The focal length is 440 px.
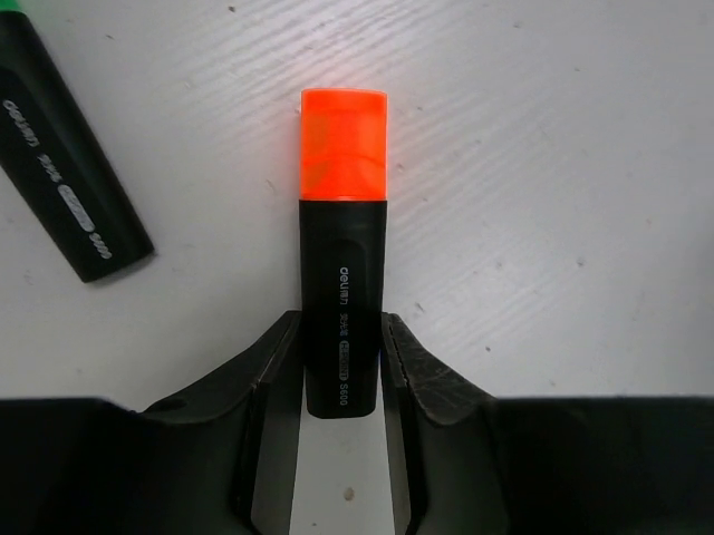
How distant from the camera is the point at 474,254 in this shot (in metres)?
0.163

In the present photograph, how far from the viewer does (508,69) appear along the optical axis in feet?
0.502

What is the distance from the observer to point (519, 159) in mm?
159

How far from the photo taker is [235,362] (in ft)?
0.321

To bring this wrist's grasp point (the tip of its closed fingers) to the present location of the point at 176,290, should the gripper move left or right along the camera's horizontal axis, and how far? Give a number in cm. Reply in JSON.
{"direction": "left", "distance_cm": 5.6}

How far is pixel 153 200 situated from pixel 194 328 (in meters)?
0.045

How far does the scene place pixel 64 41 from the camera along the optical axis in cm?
12.9

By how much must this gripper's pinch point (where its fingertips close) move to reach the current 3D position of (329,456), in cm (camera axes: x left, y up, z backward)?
(0.6, -5.4, -1.7)

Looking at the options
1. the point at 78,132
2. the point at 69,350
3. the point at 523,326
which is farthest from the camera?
the point at 523,326

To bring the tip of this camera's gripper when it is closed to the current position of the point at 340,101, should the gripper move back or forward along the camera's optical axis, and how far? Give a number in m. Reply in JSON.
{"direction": "back", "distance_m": 0.024}

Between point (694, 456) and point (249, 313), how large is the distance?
0.136 metres

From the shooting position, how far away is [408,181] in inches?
6.05

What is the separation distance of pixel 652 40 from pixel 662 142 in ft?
0.122

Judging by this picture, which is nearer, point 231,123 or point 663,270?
point 231,123

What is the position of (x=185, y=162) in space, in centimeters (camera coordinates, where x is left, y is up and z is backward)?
(5.6, 3.6, -14.0)

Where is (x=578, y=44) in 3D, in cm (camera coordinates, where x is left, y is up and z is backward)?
(-7.9, 8.3, -15.6)

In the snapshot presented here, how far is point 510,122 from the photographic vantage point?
15.6cm

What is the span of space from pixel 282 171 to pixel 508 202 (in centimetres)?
8.3

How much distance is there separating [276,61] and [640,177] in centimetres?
14.3

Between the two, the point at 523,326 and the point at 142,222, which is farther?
the point at 523,326

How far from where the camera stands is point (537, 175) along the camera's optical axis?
161 mm

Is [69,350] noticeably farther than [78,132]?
Yes

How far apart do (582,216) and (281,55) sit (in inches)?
4.90

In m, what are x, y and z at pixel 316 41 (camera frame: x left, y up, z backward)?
(0.014, 0.075, -0.141)

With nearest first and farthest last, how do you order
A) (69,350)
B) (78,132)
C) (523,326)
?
(78,132), (69,350), (523,326)

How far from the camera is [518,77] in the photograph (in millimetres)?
154

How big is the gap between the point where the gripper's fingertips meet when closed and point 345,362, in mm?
16
